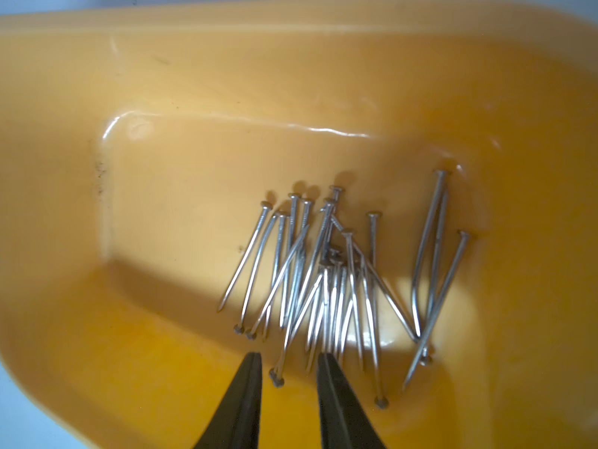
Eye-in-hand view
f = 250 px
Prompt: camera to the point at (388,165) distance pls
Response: 10.8 cm.

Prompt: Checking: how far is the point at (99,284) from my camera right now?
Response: 16.7 cm.

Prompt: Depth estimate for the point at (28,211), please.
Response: 13.0 cm.

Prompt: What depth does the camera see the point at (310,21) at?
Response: 6.3 cm.

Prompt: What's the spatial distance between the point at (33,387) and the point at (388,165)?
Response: 20.3 cm.

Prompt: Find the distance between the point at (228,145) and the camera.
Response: 13.0 cm.

